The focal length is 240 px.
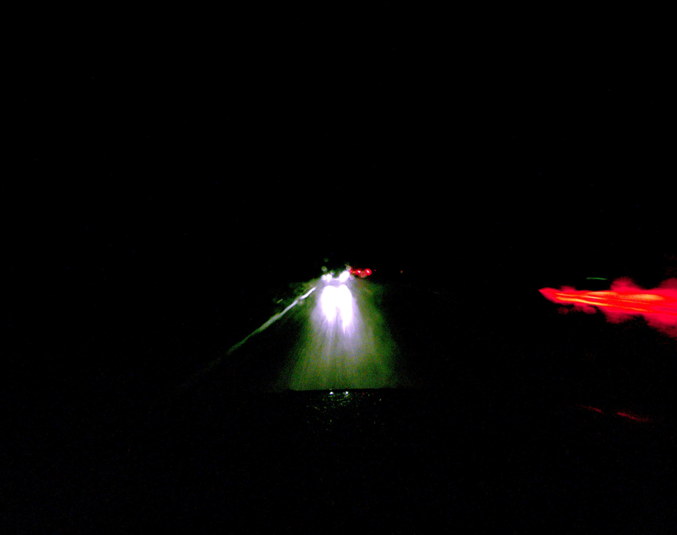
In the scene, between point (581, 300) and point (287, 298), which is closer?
point (581, 300)

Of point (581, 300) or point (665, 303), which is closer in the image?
point (665, 303)

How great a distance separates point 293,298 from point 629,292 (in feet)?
37.8

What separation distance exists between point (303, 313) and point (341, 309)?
59.7 inches

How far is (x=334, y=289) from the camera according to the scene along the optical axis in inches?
746

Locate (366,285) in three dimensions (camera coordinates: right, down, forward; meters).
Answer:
(2.47, 1.39, 22.21)

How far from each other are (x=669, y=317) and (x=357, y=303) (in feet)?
29.7

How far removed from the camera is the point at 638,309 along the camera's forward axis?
8.48ft

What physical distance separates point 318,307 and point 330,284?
14330mm

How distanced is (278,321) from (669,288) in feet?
25.8

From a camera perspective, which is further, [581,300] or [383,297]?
[383,297]

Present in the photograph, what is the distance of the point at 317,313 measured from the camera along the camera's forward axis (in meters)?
8.98

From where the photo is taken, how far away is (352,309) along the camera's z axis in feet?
31.1

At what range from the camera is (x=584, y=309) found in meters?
3.04

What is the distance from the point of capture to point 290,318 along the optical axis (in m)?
8.30

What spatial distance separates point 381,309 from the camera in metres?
9.29

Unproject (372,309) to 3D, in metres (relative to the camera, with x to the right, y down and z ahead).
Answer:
(1.26, 1.55, 9.30)

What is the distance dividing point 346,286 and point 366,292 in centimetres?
557

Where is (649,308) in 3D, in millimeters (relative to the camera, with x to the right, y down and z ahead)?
(3306, 408, 2535)

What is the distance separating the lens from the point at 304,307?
10.4 metres

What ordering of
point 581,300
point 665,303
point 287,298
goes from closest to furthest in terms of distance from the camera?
point 665,303
point 581,300
point 287,298

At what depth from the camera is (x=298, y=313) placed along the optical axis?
926 cm

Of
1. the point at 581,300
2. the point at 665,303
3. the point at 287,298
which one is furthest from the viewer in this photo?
the point at 287,298
